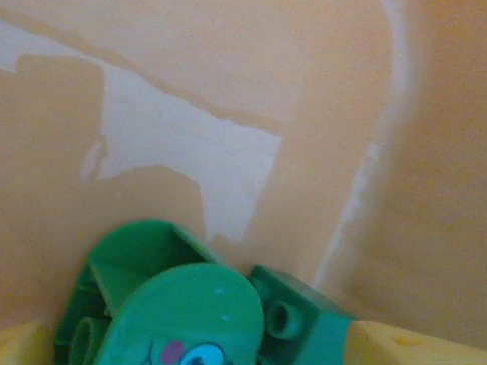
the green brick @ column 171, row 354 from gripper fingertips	1 centimetre
